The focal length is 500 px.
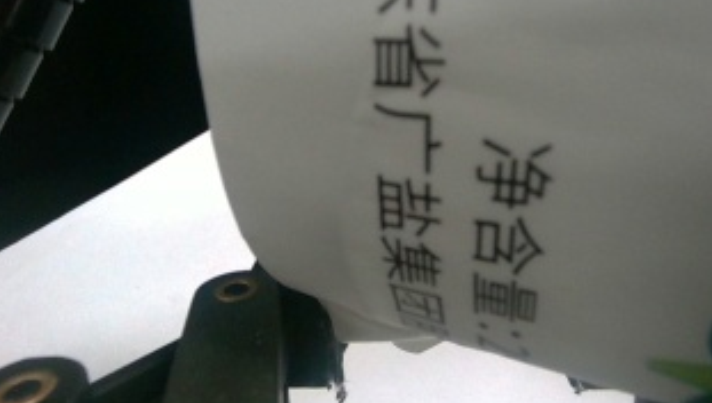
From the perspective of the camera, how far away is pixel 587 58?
1.65 inches

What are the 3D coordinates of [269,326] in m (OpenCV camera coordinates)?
(-0.012, 0.018, 0.075)

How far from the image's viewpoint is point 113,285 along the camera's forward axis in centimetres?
30.7

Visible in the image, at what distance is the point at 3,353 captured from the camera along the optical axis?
0.905 ft

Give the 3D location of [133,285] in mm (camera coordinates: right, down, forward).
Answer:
(-129, 48, 303)

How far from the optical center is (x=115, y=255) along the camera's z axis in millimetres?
334

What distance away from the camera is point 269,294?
8.2 cm

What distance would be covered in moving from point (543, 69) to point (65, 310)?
31.9 cm

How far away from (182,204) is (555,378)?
277 mm

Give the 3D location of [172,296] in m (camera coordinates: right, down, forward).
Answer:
(-0.101, 0.053, 0.289)

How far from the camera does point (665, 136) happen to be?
0.041 metres

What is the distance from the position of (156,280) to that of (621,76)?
0.302 meters

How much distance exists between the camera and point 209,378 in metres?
0.066

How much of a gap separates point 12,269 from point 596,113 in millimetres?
389

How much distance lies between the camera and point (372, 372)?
222 millimetres

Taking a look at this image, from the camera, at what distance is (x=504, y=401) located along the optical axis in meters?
0.197

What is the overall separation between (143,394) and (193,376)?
1.3cm

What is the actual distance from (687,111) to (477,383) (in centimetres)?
18.7
